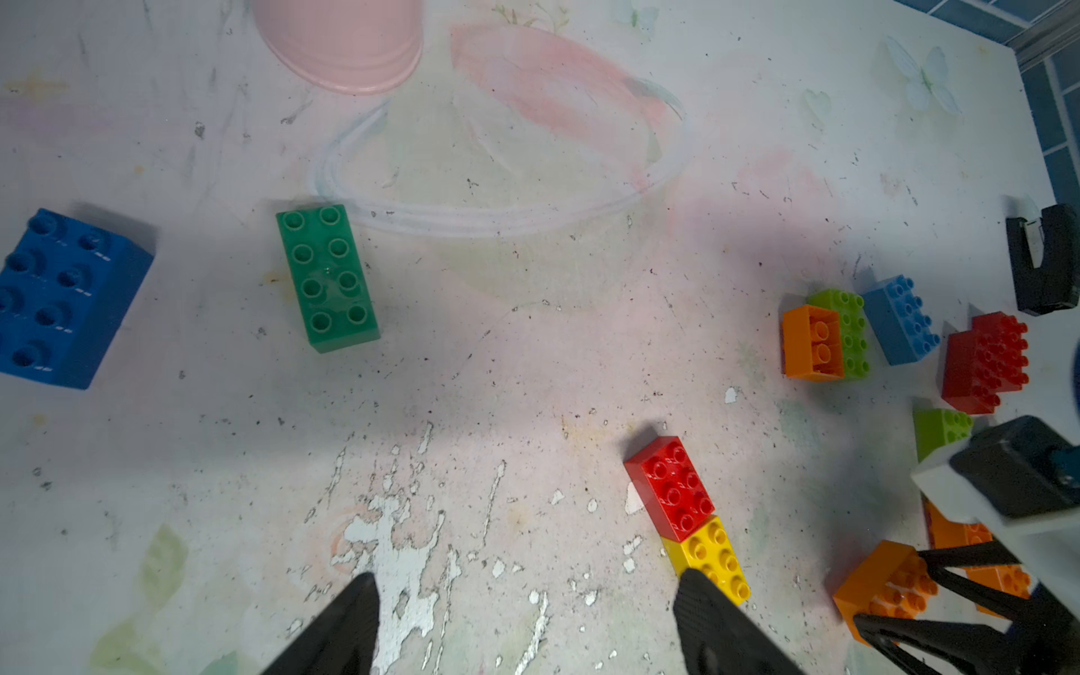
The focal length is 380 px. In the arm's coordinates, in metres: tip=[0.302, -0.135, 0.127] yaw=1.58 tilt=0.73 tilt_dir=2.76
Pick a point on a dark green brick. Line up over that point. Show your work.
Dark green brick: pixel (316, 233)
Where the gripper would land: (459, 503)
Gap right in the picture: about -0.077 m
Gap up in the picture: about 0.127 m
Picture right, in the arm's axes = (cos(yaw), sin(yaw)) = (cos(1.58), sin(1.58)) = (-0.009, 1.000)
Picture up, in the arm's axes = (-sin(yaw), cos(yaw)) = (-1.000, -0.009)
Move = gap right * picture right + gap up * picture up = -0.077 * (-0.009, 1.000) + 0.127 * (-1.000, -0.009) = (-0.126, -0.078) m
Goal = tip + move = (0.302, -0.135) + (-0.126, -0.078) = (0.176, -0.213) m
Distance to move = sqrt((-0.126)^2 + (-0.078)^2) = 0.148 m
Lined up before the move (within 0.02 m)? 0.148 >= 0.02, so no
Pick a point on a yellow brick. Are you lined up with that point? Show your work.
Yellow brick: pixel (706, 554)
Where the gripper would land: (459, 503)
Gap right in the picture: about 0.140 m
Gap up in the picture: about -0.030 m
Picture right, in the arm's axes = (cos(yaw), sin(yaw)) = (cos(1.58), sin(1.58)) = (-0.009, 1.000)
Picture up, in the arm's axes = (-sin(yaw), cos(yaw)) = (-1.000, -0.009)
Move = gap right * picture right + gap up * picture up = 0.140 * (-0.009, 1.000) + (-0.030) * (-1.000, -0.009) = (0.029, 0.140) m
Goal = tip + move = (0.302, -0.135) + (0.029, 0.140) = (0.331, 0.005) m
Distance to move = sqrt(0.029^2 + 0.140^2) = 0.143 m
Lined up (within 0.02 m)? 0.143 >= 0.02, so no
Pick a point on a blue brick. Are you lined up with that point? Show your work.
Blue brick: pixel (898, 322)
Where the gripper would land: (459, 503)
Gap right in the picture: about 0.343 m
Gap up in the picture: about 0.116 m
Picture right, in the arm's axes = (cos(yaw), sin(yaw)) = (cos(1.58), sin(1.58)) = (-0.009, 1.000)
Picture up, in the arm's axes = (-sin(yaw), cos(yaw)) = (-1.000, -0.009)
Move = gap right * picture right + gap up * picture up = 0.343 * (-0.009, 1.000) + 0.116 * (-1.000, -0.009) = (-0.119, 0.342) m
Goal = tip + move = (0.302, -0.135) + (-0.119, 0.342) = (0.183, 0.207) m
Distance to move = sqrt((-0.119)^2 + 0.342^2) = 0.362 m
Lined up (within 0.02 m)? 0.362 >= 0.02, so no
